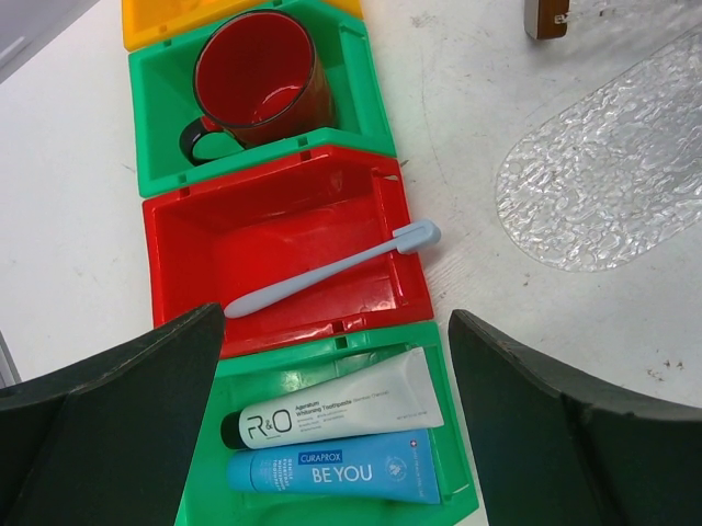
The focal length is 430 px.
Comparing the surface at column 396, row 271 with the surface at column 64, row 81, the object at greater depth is the surface at column 64, row 81.
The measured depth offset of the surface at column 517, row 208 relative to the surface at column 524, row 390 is two hundred thirty-six millimetres.
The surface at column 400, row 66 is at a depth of three hundred sixty millimetres.
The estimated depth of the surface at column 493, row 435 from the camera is one hundred three millimetres.
